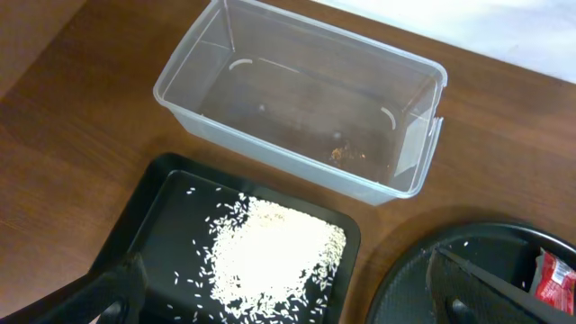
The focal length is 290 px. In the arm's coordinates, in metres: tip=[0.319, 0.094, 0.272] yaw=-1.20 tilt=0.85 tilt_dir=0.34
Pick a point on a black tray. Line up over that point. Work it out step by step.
Black tray: pixel (160, 223)
Spot straight below the gripper: (278, 277)
Error right in the picture ≈ -0.152 m
Error up in the picture ≈ 0.062 m
Picture right, in the arm's axes = (cos(yaw), sin(yaw)) = (cos(-1.20), sin(-1.20)) = (0.362, -0.932)
Picture up, in the arm's axes = (-sin(yaw), cos(yaw)) = (0.932, 0.362)
Move = error right × picture right + error up × picture up = -0.152 × (0.362, -0.932) + 0.062 × (0.932, 0.362) = (0.003, 0.164) m
Goal = tip + move = (0.319, 0.094) + (0.003, 0.164) = (0.322, 0.258) m
Length of the move = √(0.003² + 0.164²) = 0.164 m
Already lined up (within 0.02 m)? 0.164 ≥ 0.02, so no
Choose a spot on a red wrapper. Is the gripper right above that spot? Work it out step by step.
Red wrapper: pixel (554, 277)
Spot straight below the gripper: (278, 277)
Error right in the picture ≈ 0.333 m
Error up in the picture ≈ 0.003 m
Picture right, in the arm's axes = (cos(yaw), sin(yaw)) = (cos(-1.20), sin(-1.20)) = (0.362, -0.932)
Picture up, in the arm's axes = (-sin(yaw), cos(yaw)) = (0.932, 0.362)
Move = error right × picture right + error up × picture up = 0.333 × (0.362, -0.932) + 0.003 × (0.932, 0.362) = (0.123, -0.309) m
Goal = tip + move = (0.319, 0.094) + (0.123, -0.309) = (0.442, -0.215) m
Length of the move = √(0.123² + (-0.309)²) = 0.333 m
Lined up (within 0.02 m)? 0.333 ≥ 0.02, so no
